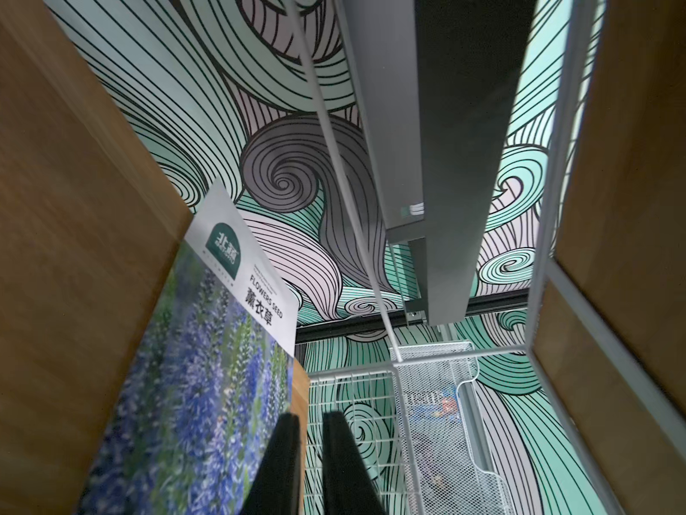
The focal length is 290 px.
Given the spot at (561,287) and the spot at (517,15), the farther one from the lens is the spot at (561,287).
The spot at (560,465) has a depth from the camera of 535 mm.
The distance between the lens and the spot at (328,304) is 651 mm.
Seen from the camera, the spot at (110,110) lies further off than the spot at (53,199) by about 27 mm.
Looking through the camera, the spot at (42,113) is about 73 mm away.
